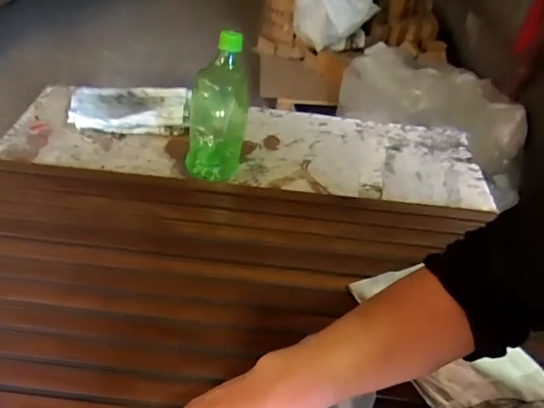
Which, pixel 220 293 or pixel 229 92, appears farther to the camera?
pixel 229 92

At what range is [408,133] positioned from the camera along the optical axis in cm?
88.2

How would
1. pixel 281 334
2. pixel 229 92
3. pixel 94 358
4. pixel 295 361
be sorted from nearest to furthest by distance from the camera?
pixel 295 361 → pixel 94 358 → pixel 281 334 → pixel 229 92

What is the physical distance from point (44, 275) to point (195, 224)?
19.7cm

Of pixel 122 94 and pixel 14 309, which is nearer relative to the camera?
pixel 14 309

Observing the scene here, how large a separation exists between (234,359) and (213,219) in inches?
8.42

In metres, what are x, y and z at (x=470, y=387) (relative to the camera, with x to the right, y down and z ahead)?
(0.193, 0.181, 0.444)

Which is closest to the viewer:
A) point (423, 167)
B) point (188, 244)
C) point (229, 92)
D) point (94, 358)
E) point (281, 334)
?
point (94, 358)

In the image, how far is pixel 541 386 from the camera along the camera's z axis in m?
0.467

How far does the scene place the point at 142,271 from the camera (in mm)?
507

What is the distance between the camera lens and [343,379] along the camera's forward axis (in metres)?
0.303

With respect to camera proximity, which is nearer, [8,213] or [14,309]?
[14,309]

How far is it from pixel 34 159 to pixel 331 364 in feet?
1.897

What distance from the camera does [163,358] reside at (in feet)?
1.396

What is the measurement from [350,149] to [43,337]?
598 millimetres

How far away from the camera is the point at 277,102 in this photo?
271.2 centimetres

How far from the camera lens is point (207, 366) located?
42.3 cm

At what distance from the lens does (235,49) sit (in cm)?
60.7

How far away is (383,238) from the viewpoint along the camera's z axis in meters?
0.615

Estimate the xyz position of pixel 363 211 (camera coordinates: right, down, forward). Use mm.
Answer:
(129, 13, 656)

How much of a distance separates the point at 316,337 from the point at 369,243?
30.3 cm

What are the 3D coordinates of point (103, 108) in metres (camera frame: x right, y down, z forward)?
(-0.298, -0.168, 0.765)

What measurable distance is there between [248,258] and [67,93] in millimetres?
536
